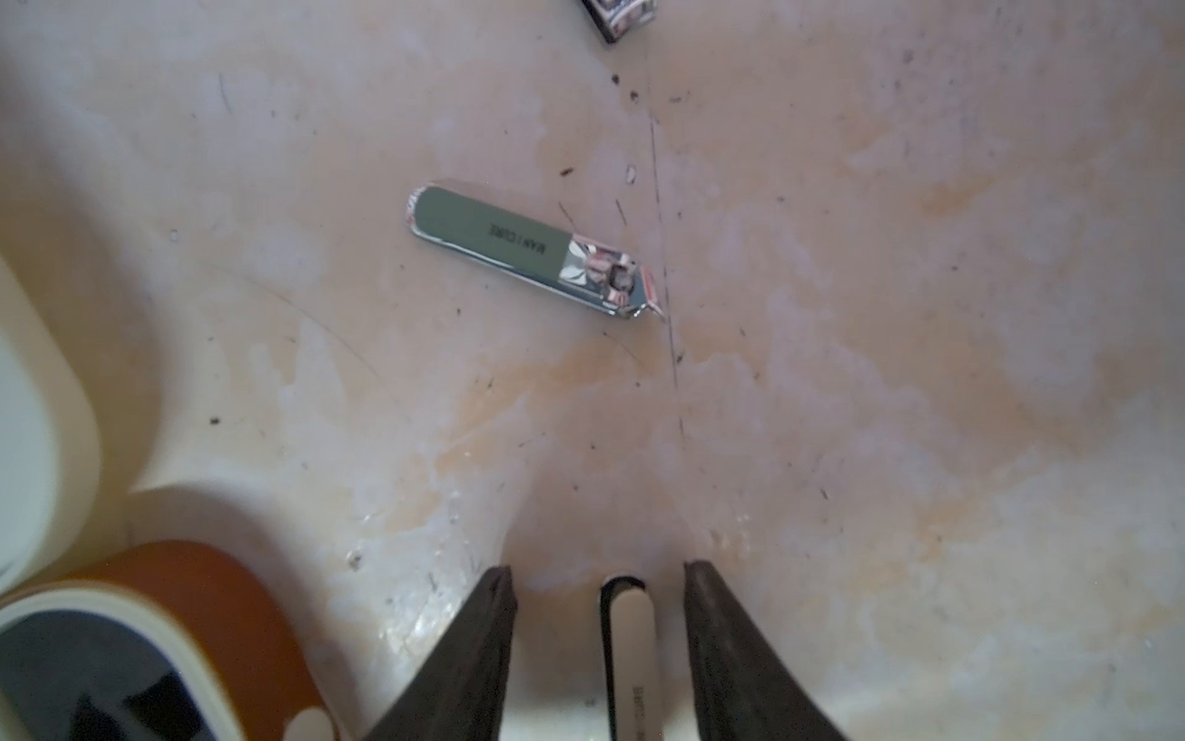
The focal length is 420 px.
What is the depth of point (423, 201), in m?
0.096
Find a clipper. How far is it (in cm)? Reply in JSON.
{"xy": [627, 640], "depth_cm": 10.0}
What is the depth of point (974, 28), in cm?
10.2
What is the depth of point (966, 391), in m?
0.102
